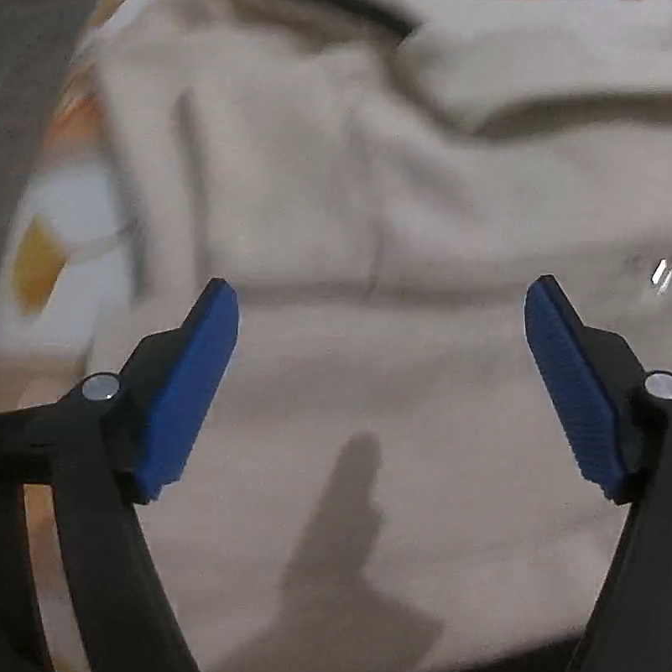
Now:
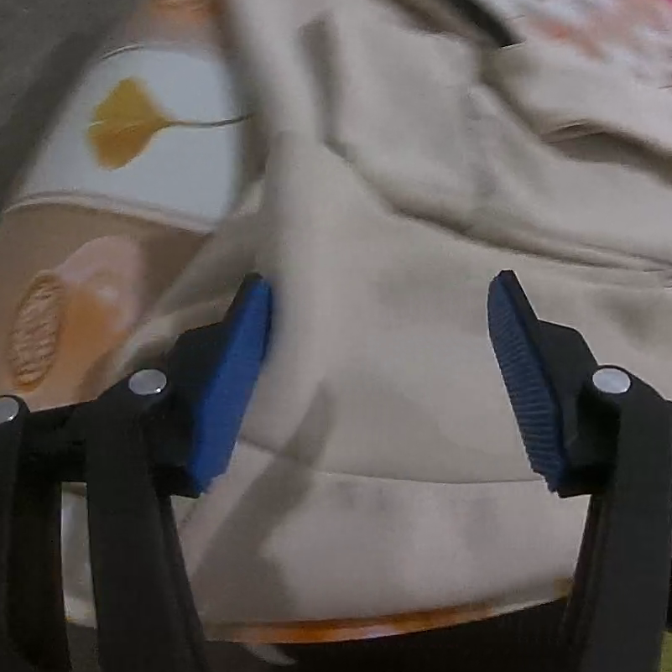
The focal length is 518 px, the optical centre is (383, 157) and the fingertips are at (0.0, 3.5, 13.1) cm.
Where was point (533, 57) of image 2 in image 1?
[440, 39]
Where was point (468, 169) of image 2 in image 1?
[363, 222]
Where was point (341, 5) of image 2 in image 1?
[210, 64]
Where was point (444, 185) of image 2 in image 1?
[332, 254]
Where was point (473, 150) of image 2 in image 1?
[367, 194]
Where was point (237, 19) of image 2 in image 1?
[111, 122]
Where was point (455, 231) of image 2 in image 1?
[358, 302]
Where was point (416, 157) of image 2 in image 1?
[297, 227]
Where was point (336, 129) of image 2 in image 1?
[209, 221]
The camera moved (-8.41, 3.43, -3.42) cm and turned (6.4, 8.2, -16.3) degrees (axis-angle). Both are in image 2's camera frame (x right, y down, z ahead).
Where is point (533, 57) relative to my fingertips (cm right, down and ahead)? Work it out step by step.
In image 1: (440, 39)
Lens distortion: small
With the camera's turn undone = (440, 39) rotated by (-6.4, -8.2, 16.3) degrees = (388, 108)
Parallax in x = 388 − 533 = -145 px
Pixels from centre = 388 − 383 = 5 px
Depth = (focal length × move right − pixels from centre × move ahead) / parallax = (518 × (-8.41) − 5 × (-3.42)) / (-145) = (-4356.38 − (-17.1)) / (-145) = -4339.28 / (-145) = 29.9 cm
Right of the camera ≈ 9.0 cm
Down from the camera ≈ -6.0 cm
Offset = (right, down, depth) − fingertips = (9.0, -6.0, 29.9) − (0.0, 3.5, 13.1) = (9.0, -9.5, 16.8) cm
Is that point where the fingertips would close? no
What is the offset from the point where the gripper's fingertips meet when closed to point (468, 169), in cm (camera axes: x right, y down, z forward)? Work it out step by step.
In image 1: (363, 222)
Lens distortion: small
With the camera's turn undone = (363, 222) rotated by (-6.4, -8.2, 16.3) degrees = (261, 264)
Parallax in x = 261 − 468 = -207 px
Pixels from centre = 261 − 383 = -122 px
Depth = (focal length × move right − pixels from centre × move ahead) / parallax = (518 × (-8.41) − (-122) × (-3.42)) / (-207) = (-4356.38 − 417.24) / (-207) = -4773.62 / (-207) = 23.1 cm
Right of the camera = (x − centre x) × depth / focal length = (468 − 383) × 23.1 / 518 = 3.8 cm
Down from the camera = (y − centre y) × depth / focal length = (169 − 157) × 23.1 / 518 = 0.5 cm
Offset = (right, down, depth) − fingertips = (3.8, 0.5, 23.1) − (0.0, 3.5, 13.1) = (3.8, -3.0, 10.0) cm
Is that point where the fingertips would close? no
